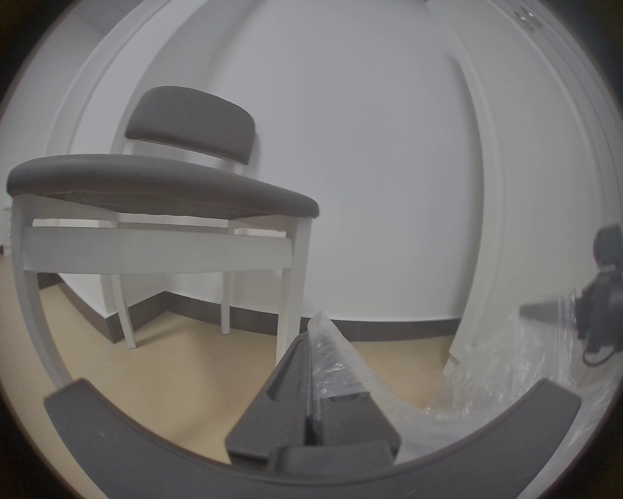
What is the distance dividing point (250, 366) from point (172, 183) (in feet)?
1.651

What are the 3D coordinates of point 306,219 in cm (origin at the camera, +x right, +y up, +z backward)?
(-0.6, 3.9, -21.7)

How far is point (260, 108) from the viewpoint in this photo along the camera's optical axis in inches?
19.36

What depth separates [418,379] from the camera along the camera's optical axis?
14.83 inches

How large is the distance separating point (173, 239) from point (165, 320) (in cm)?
66.6

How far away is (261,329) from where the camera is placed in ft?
1.892

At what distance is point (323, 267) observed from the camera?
1.848 ft

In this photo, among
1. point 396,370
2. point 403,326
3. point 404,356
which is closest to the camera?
point 396,370

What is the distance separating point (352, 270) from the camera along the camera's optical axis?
0.566 m

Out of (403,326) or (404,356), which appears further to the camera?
(403,326)

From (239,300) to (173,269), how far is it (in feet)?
1.617

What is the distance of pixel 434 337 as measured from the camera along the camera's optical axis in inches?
24.02

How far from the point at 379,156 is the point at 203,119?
1.888 feet

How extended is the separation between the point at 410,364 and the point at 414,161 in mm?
731

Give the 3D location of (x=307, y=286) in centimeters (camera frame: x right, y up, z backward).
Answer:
(-1.4, -12.7, -57.3)

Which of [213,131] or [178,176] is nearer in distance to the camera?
[178,176]

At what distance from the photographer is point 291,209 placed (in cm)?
17.9

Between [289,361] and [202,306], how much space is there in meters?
0.672

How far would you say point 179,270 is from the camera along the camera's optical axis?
0.130 metres

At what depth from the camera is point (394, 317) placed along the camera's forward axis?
593 millimetres

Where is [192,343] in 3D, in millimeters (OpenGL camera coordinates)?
(-392, -311, -437)

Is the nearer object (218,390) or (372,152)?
(218,390)

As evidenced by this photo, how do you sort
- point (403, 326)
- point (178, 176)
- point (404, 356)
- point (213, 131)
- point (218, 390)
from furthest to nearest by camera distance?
1. point (403, 326)
2. point (404, 356)
3. point (213, 131)
4. point (218, 390)
5. point (178, 176)
